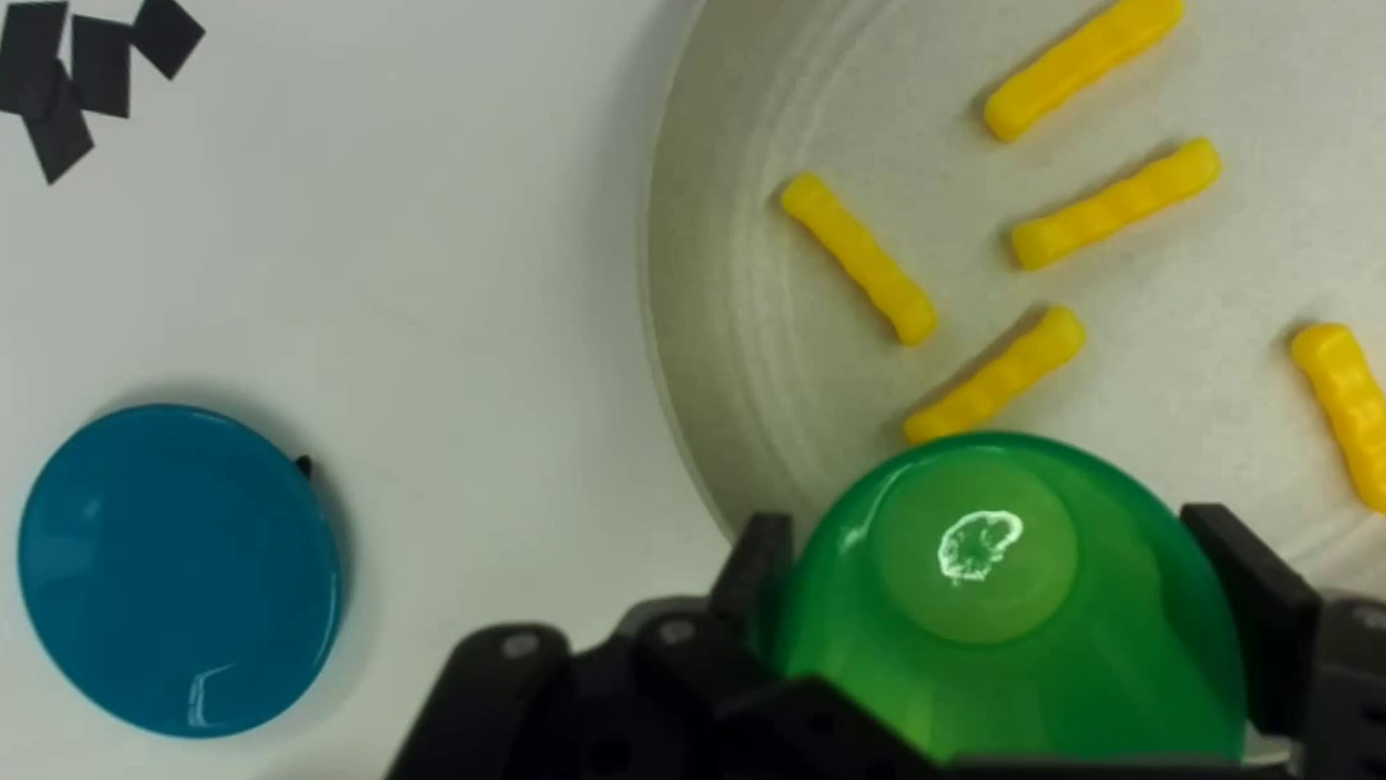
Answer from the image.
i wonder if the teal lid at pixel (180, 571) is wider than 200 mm Nope
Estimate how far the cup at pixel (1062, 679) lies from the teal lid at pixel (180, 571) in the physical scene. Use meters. 0.260 m
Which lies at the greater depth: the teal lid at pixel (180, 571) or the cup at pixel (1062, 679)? The teal lid
